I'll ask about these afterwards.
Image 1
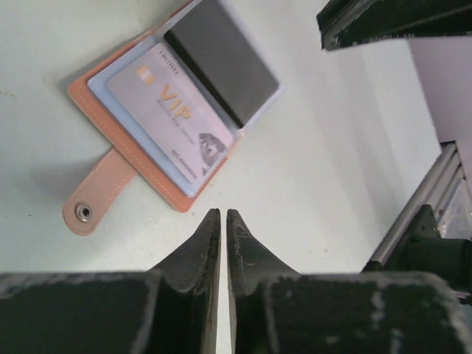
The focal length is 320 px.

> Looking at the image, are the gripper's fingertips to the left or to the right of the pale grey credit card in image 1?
right
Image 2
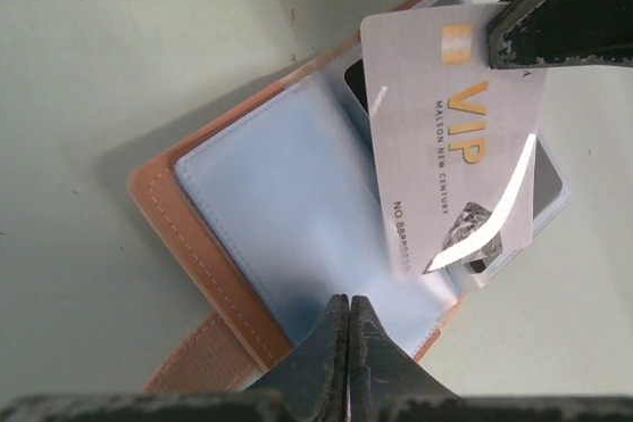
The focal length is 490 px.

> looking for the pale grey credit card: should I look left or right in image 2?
right
